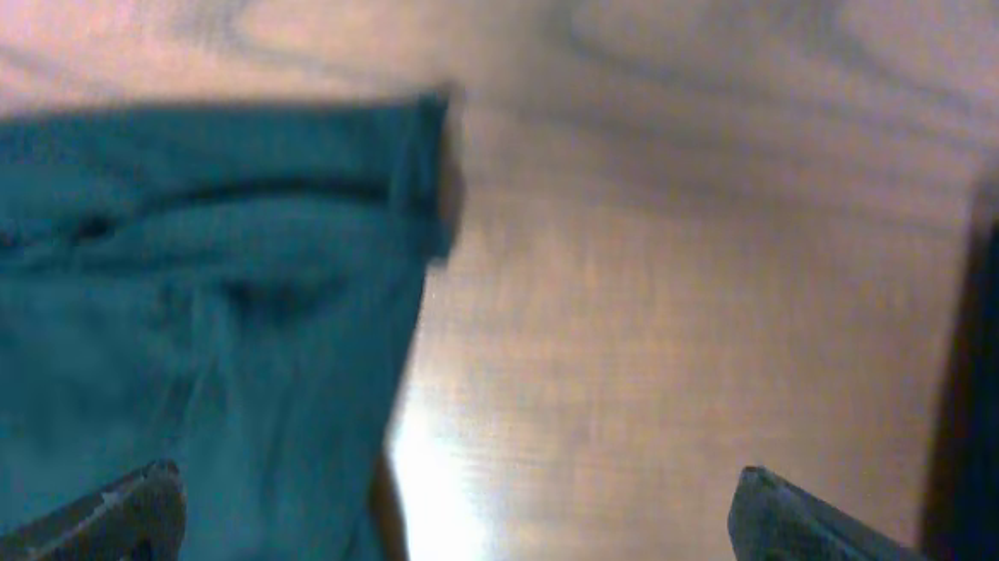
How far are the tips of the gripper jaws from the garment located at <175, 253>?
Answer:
17.4 cm, roughly.
